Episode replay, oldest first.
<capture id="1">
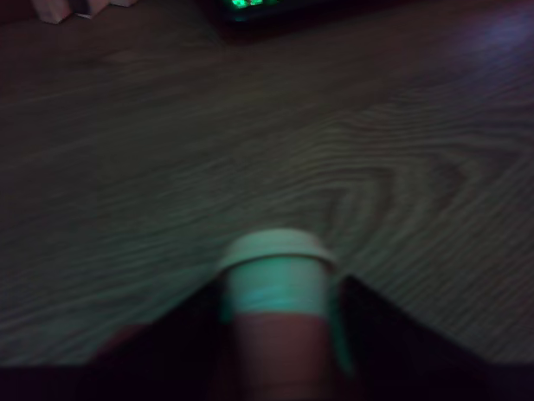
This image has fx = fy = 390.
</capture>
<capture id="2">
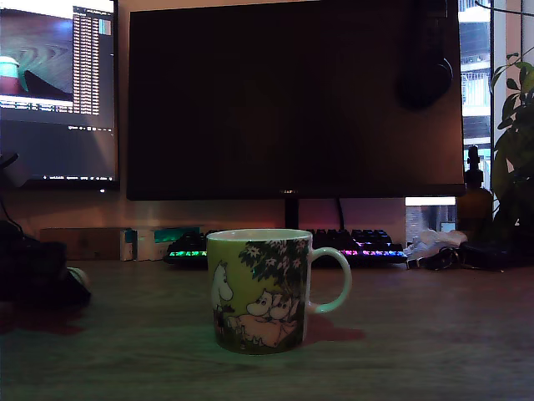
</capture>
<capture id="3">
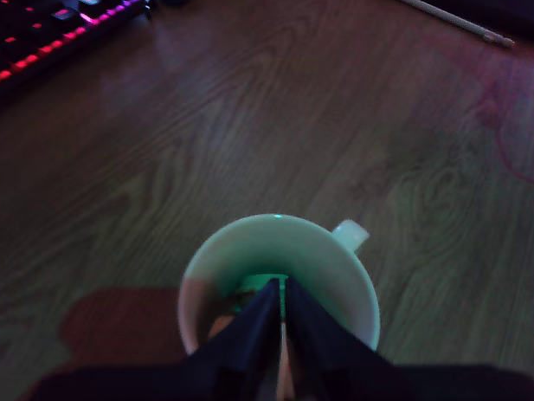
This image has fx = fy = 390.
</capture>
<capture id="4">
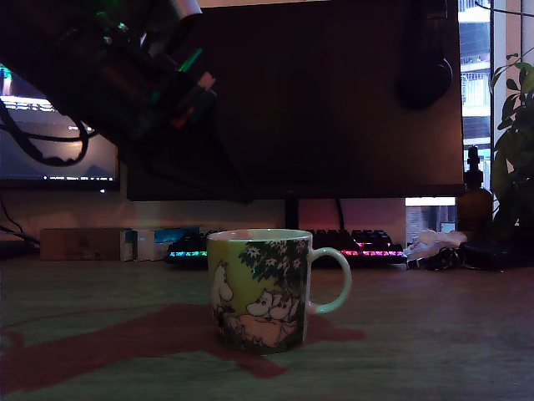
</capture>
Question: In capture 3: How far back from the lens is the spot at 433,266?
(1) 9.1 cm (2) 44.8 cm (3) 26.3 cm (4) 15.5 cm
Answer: (3)

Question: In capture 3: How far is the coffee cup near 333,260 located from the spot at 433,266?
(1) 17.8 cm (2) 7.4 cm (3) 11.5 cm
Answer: (3)

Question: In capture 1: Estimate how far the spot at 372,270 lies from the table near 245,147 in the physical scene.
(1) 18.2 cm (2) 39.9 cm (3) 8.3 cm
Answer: (3)

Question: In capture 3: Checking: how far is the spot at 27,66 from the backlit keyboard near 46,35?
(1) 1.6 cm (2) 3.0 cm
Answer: (2)

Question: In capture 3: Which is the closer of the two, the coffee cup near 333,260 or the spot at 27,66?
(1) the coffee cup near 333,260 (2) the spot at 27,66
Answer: (1)

